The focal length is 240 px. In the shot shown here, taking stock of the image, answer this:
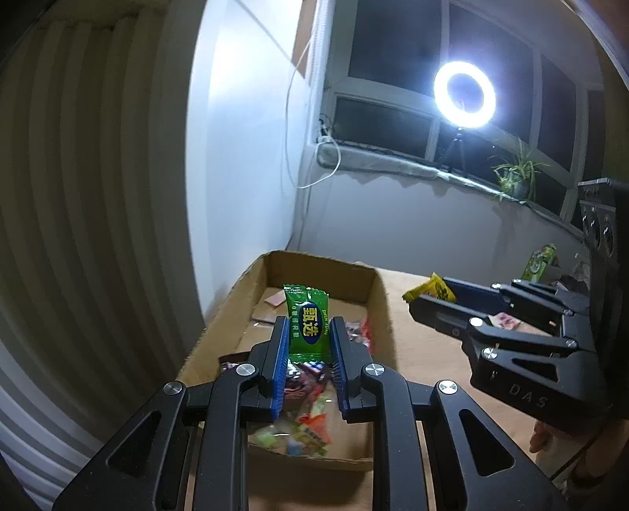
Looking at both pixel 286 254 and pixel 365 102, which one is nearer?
pixel 286 254

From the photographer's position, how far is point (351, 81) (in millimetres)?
1194

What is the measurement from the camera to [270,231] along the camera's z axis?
53.2 cm

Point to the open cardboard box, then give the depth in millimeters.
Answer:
[378, 299], 302 millimeters

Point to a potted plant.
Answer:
[515, 181]

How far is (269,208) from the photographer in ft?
1.604

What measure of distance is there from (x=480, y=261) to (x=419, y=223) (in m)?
0.356

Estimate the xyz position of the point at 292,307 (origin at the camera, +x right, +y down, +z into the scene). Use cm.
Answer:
(-0.9, 2.4, 12.4)

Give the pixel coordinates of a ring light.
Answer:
(465,94)

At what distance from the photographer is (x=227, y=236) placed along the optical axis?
28.6cm

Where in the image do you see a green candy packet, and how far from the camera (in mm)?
[308,325], 120 mm

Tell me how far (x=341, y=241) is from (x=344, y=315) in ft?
1.929

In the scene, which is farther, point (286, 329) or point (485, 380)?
point (286, 329)

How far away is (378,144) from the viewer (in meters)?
1.412

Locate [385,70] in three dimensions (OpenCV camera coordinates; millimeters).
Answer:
(477, -1212, 1129)

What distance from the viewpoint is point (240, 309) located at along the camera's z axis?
0.885 feet

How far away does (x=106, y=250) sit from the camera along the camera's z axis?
203 mm

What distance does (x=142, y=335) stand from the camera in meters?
0.274

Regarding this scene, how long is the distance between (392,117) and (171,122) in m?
1.565

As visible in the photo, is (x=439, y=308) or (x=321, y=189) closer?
(x=439, y=308)

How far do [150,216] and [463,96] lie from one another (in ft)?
3.394
